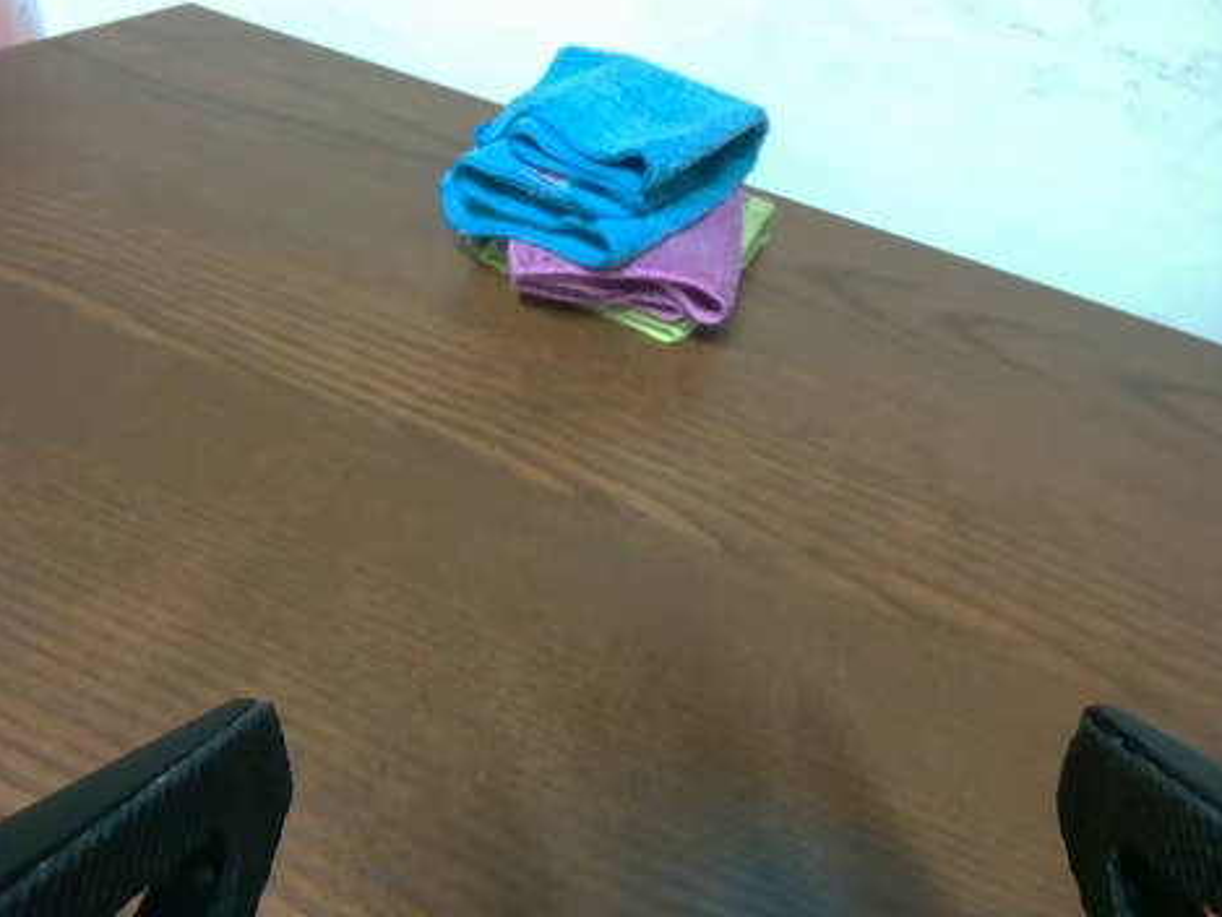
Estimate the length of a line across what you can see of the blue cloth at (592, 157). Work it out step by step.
Physical size ≈ 12.9 cm
Opposite edges: (482, 128), (729, 194)
Apparent size = √((729 - 482)² + (194 - 128)²) = 256 px
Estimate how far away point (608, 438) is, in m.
0.362
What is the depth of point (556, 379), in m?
0.386
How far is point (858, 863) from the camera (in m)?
0.245
